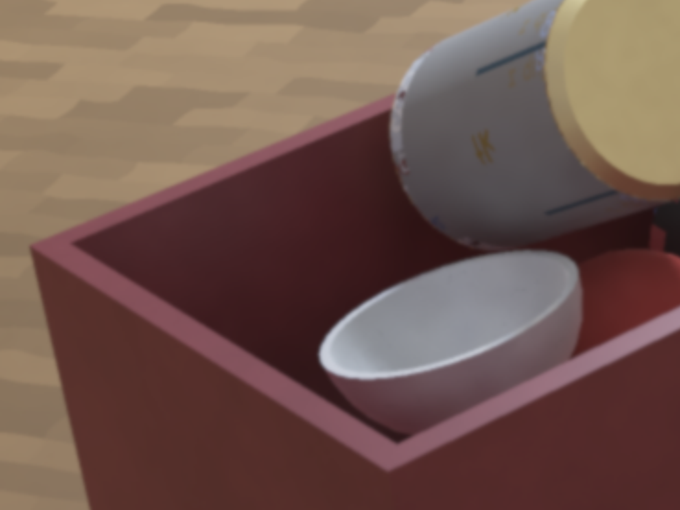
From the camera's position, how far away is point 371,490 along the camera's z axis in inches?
30.46

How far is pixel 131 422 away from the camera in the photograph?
0.90m

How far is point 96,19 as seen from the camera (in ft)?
5.09

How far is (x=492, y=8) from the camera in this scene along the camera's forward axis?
1.48 meters

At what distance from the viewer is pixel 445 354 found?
3.052 ft

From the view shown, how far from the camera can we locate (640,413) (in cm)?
80.6

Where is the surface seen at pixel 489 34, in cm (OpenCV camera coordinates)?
(4.7, -7.0, 91.8)

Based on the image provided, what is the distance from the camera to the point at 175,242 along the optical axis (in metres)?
0.94

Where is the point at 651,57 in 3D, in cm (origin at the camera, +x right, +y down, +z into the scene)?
(9.5, -6.0, 88.3)

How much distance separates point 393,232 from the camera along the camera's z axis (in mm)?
984

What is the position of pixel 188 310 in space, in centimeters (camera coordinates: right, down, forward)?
(-4.9, 1.8, 94.7)

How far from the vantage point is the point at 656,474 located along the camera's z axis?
2.679 ft
